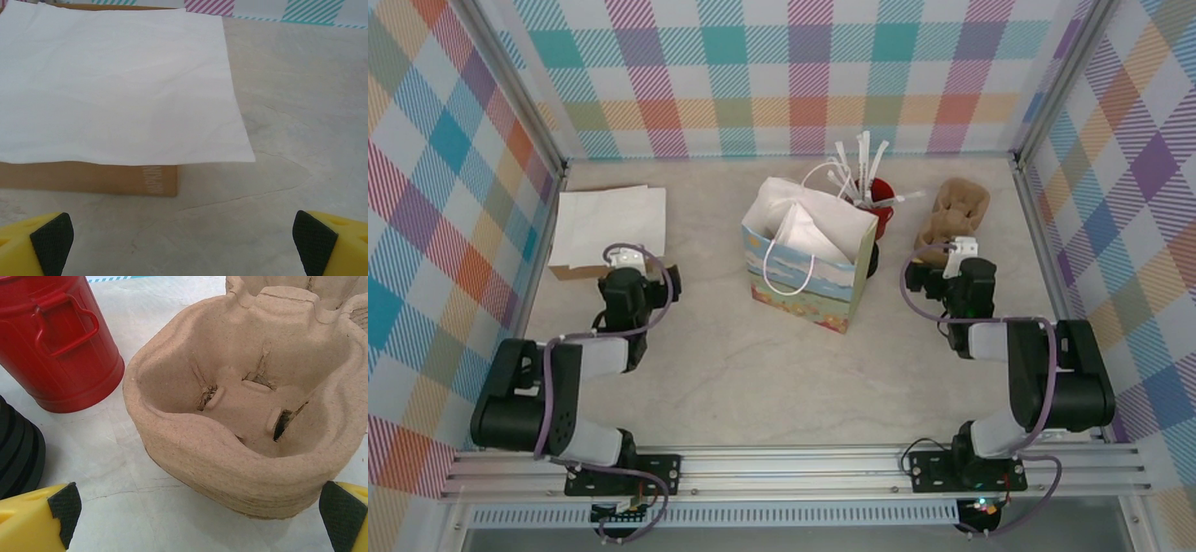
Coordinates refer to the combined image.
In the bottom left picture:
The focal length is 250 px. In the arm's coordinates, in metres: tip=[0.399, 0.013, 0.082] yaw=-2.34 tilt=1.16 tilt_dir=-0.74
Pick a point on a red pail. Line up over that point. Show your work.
Red pail: at (56, 347)
Where the gripper would land: (209, 536)
Gap right in the image ~ -0.099 m
Gap up in the image ~ 0.106 m
Image right, in the arm's axes = (cos(yaw), sin(yaw)) = (cos(-2.34), sin(-2.34)) = (-0.696, -0.718)
Image up, in the arm's axes = (-sin(yaw), cos(yaw)) = (0.718, -0.696)
Move = gap right * image right + gap up * image up = -0.099 * (-0.696, -0.718) + 0.106 * (0.718, -0.696) = (0.145, -0.003) m
New position = tip + move = (0.399, 0.013) + (0.145, -0.003) = (0.544, 0.010) m
Distance to move = sqrt(0.145**2 + (-0.003)**2) = 0.145 m
Lined up before moving (within 0.02 m)? 0.145 >= 0.02, so no
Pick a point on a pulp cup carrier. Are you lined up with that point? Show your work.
Pulp cup carrier: at (261, 409)
Where the gripper would land: (209, 536)
Gap right in the image ~ 0.035 m
Gap up in the image ~ 0.056 m
Image right, in the arm's axes = (cos(yaw), sin(yaw)) = (cos(-2.34), sin(-2.34)) = (-0.696, -0.718)
Image up, in the arm's axes = (-sin(yaw), cos(yaw)) = (0.718, -0.696)
Move = gap right * image right + gap up * image up = 0.035 * (-0.696, -0.718) + 0.056 * (0.718, -0.696) = (0.016, -0.064) m
New position = tip + move = (0.399, 0.013) + (0.016, -0.064) = (0.415, -0.051) m
Distance to move = sqrt(0.016**2 + (-0.064)**2) = 0.066 m
Lined up (within 0.02 m)? 0.066 >= 0.02, so no
